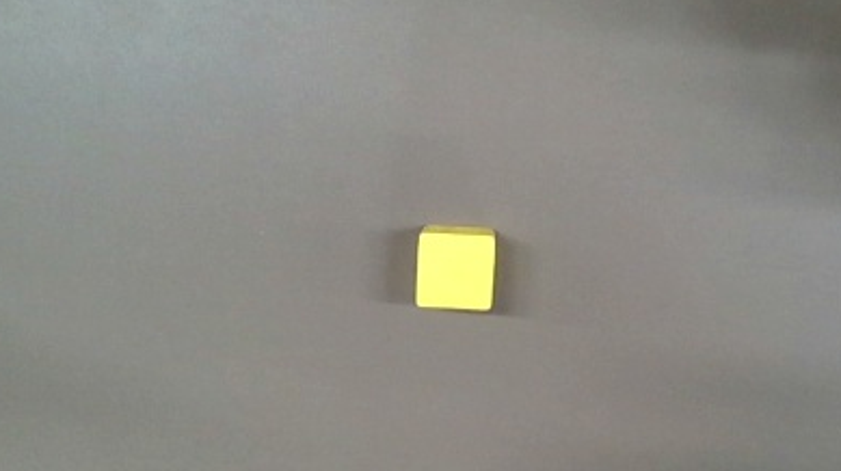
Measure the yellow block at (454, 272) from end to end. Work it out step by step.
True size ≈ 5.2 cm
Endpoints: (453, 307), (457, 227)
Size in pixels = sqrt((457 - 453)^2 + (307 - 227)^2) = 80 px
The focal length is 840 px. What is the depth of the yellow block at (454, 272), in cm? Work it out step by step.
Depth = focal length * true size / size in pixels = 840 * 5.2 / 80 = 54.6 cm
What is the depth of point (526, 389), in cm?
61.0
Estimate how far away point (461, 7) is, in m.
0.570
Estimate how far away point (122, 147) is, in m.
0.585
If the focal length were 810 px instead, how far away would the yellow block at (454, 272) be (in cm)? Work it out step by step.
Depth = focal length * true size / size in pixels = 810 * 5.2 / 80 = 52.6 cm
